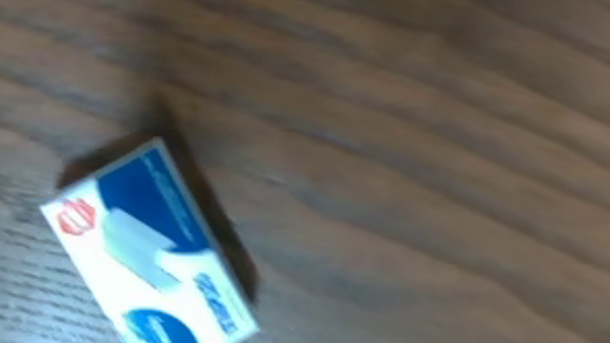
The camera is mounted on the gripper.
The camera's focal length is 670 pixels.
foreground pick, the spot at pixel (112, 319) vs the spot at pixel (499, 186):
The spot at pixel (112, 319).
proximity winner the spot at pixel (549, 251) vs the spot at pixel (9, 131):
The spot at pixel (9, 131).
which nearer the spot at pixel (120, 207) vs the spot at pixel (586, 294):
The spot at pixel (120, 207).
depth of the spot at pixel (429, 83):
171mm.
